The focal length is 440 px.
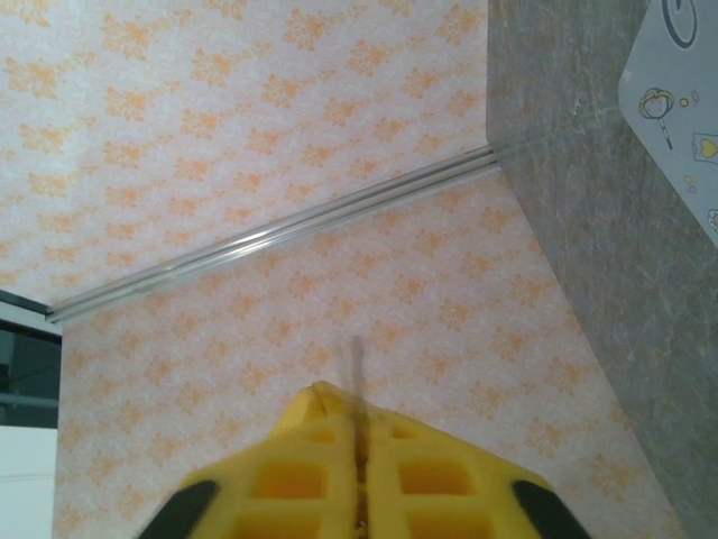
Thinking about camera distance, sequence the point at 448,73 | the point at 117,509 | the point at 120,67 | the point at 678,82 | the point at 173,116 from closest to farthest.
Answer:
the point at 678,82 → the point at 120,67 → the point at 173,116 → the point at 448,73 → the point at 117,509

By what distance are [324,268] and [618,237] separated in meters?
0.52

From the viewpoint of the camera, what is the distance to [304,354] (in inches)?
30.02

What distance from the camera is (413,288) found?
763mm

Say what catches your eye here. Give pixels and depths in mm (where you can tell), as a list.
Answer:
- key (357, 359)
- tin (684, 101): 161 mm

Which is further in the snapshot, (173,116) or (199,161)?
(199,161)

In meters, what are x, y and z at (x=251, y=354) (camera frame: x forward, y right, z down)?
(0.787, -0.201, 0.159)

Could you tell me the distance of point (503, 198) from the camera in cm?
78.5

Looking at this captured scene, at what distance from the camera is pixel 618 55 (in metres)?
0.32

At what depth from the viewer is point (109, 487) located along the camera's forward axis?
75.4 cm

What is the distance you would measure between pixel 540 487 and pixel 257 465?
42mm

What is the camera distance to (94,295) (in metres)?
0.89

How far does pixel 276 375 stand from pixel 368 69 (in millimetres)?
512

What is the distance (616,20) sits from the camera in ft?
1.00

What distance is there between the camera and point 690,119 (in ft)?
0.53

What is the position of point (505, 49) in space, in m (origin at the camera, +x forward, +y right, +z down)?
(0.527, 0.172, -0.261)

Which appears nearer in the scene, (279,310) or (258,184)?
(258,184)

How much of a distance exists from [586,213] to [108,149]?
0.62 meters
